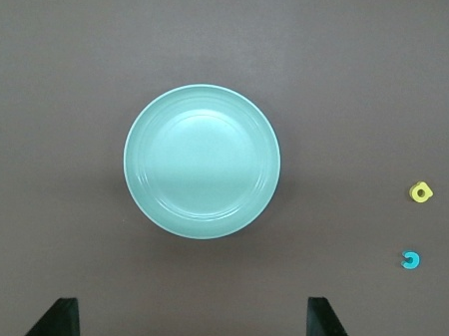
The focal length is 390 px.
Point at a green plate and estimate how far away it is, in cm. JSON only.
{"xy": [203, 150], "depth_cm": 50.6}
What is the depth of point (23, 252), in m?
0.528
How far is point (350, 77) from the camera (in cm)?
50.2
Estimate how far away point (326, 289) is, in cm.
53.8
